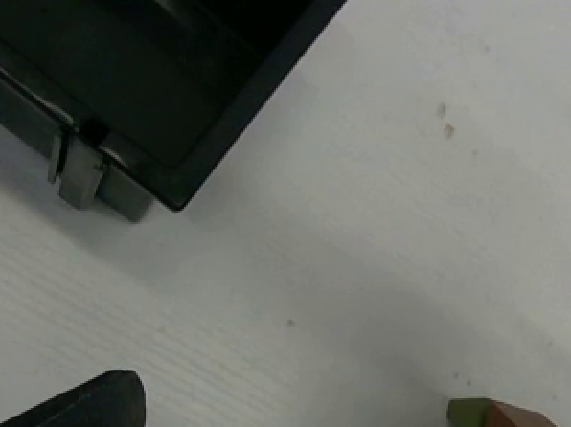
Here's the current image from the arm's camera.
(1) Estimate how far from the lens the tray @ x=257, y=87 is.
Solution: about 0.267 meters
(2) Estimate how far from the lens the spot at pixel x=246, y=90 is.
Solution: about 0.265 meters
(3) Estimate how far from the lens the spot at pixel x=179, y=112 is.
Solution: about 0.336 meters
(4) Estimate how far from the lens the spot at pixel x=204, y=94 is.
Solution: about 0.341 meters
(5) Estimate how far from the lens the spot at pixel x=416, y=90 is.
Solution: about 0.381 meters
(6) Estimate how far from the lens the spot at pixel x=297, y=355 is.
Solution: about 0.326 meters
